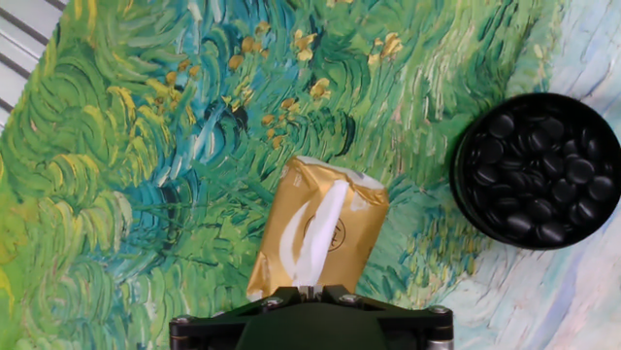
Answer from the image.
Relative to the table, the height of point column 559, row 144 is 4.1 centimetres.
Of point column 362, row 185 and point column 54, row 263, point column 362, row 185 is higher.
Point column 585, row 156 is 4.3 centimetres above the table.
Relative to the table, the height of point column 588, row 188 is 4.4 centimetres.
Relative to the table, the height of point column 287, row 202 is 4.8 centimetres.
